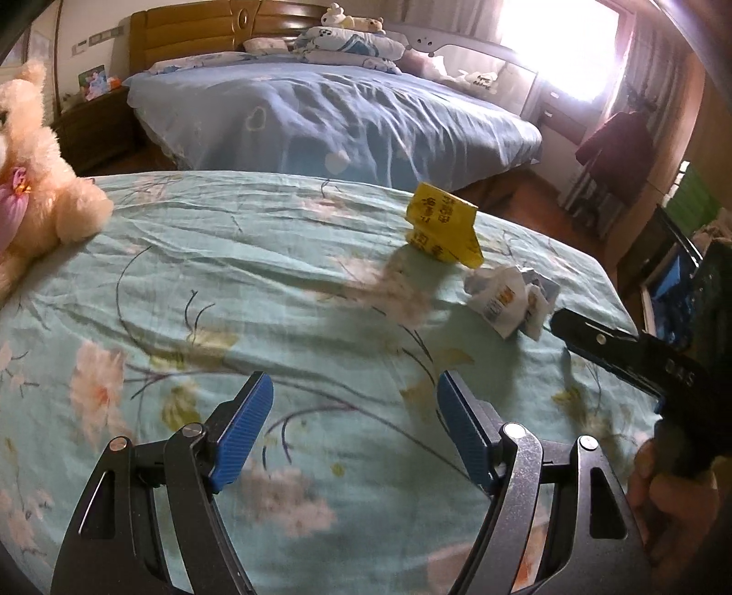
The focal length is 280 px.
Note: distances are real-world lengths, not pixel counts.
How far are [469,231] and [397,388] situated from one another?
12.0 cm

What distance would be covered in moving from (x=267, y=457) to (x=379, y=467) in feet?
0.171

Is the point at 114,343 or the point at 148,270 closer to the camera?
the point at 114,343

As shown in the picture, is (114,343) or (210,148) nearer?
(114,343)

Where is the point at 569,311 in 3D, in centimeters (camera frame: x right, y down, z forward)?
(13.0, 0.6, 13.3)

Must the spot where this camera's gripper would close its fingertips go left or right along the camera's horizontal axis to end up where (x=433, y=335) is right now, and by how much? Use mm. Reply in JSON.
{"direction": "right", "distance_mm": 51}

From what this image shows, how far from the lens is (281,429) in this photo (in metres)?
0.121

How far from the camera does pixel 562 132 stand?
1.572m

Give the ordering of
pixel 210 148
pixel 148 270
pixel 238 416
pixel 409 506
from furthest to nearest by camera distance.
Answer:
pixel 210 148
pixel 148 270
pixel 409 506
pixel 238 416

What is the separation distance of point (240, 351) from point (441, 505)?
131 mm

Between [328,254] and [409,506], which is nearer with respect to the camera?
[409,506]

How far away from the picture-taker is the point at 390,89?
417mm

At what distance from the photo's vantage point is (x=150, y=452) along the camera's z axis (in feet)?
0.199

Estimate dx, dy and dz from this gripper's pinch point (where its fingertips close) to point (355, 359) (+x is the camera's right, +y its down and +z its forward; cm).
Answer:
(0.2, -0.3, 2.1)

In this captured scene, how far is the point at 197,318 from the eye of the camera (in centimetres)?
14.8

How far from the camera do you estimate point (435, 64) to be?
58.04 inches

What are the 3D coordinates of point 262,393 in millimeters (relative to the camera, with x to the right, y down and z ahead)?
(-36, 37, 104)

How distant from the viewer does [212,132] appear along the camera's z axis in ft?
1.058

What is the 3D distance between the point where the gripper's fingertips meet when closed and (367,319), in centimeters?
4.6

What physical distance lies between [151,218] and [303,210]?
0.458 ft

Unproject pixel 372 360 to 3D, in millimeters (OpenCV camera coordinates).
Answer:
(11, 33, 152)

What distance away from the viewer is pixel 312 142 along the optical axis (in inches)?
11.92

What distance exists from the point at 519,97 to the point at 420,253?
6.126 ft

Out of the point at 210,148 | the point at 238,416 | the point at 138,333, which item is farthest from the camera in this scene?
the point at 210,148

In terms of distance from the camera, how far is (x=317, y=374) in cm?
14.2

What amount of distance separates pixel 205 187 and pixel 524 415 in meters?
0.320

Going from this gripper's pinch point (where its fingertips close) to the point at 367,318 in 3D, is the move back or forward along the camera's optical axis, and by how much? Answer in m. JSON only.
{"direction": "forward", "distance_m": 0.039}
